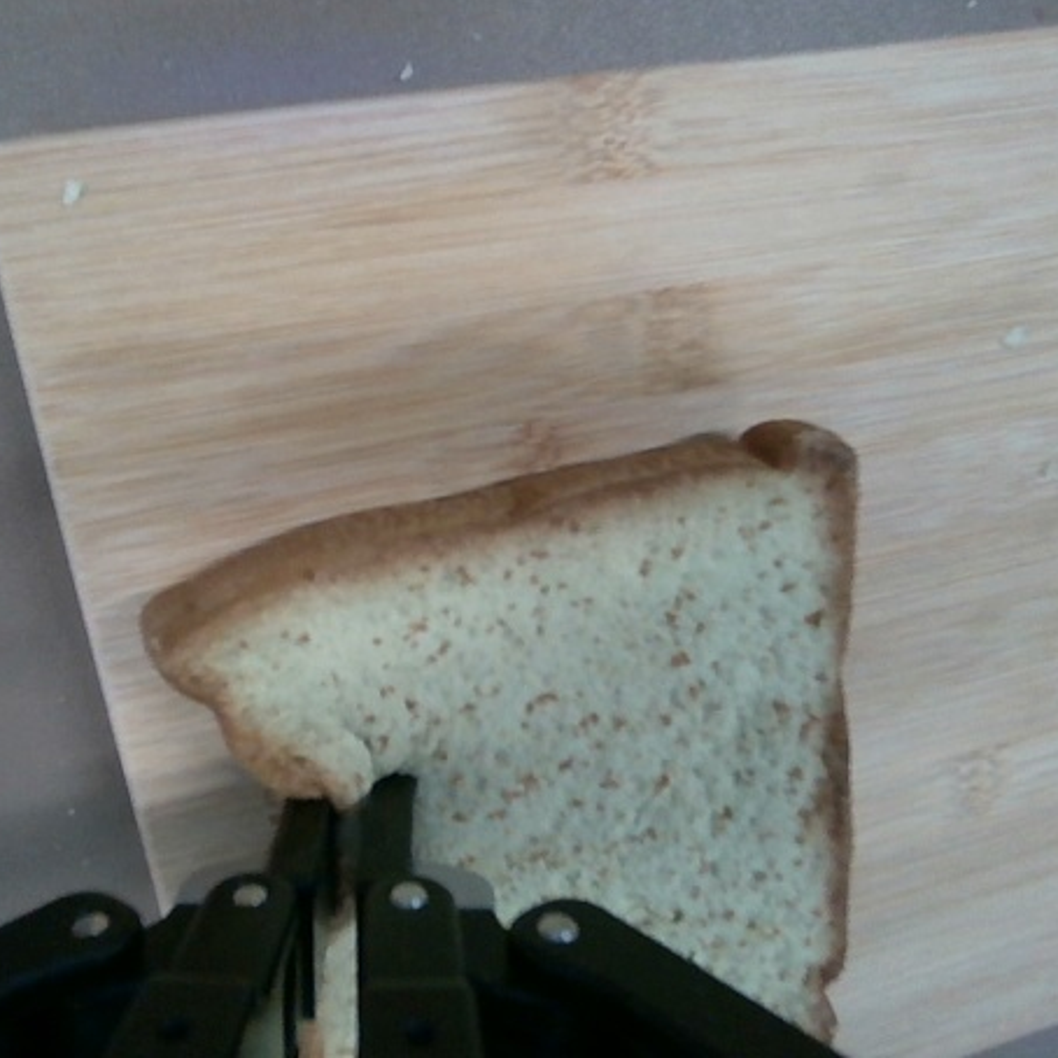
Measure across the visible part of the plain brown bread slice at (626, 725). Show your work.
Actual size ≈ 11.1 cm
Opposite edges: (221, 720), (845, 729)
Size in pixels = √((845 − 221)² + (729 − 720)²) = 624 px
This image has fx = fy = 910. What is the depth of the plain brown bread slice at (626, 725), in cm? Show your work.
Depth = focal length × actual size ÷ size in pixels = 910 × 11.1 ÷ 624 = 16.2 cm
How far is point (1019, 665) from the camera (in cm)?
19.8
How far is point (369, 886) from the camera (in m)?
0.121
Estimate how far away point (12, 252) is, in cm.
13.4
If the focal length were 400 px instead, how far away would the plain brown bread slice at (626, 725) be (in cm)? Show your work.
Depth = focal length × actual size ÷ size in pixels = 400 × 11.1 ÷ 624 = 7.1 cm
